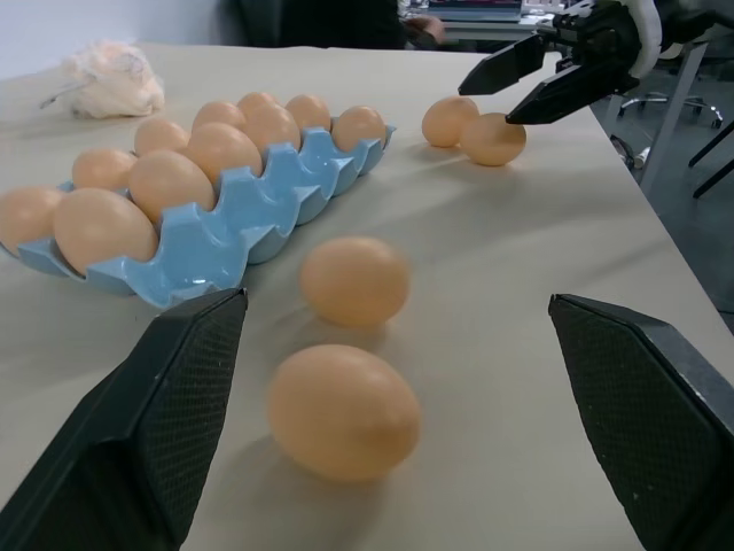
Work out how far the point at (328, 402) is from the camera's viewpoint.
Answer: approx. 5.1 inches
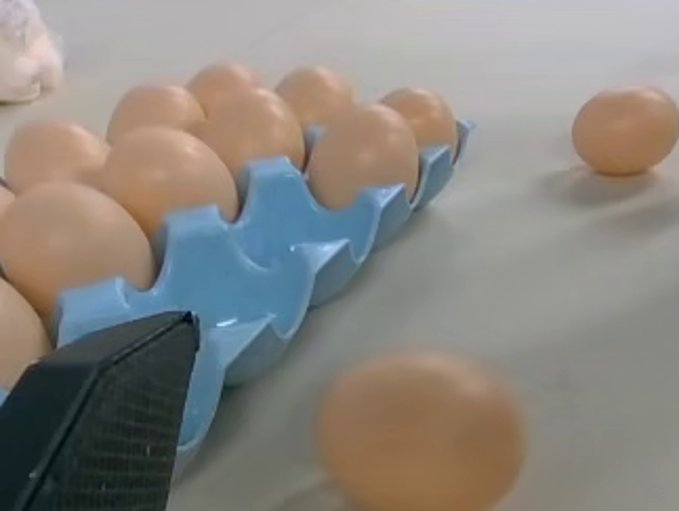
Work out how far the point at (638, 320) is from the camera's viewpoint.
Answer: approx. 10.4 inches
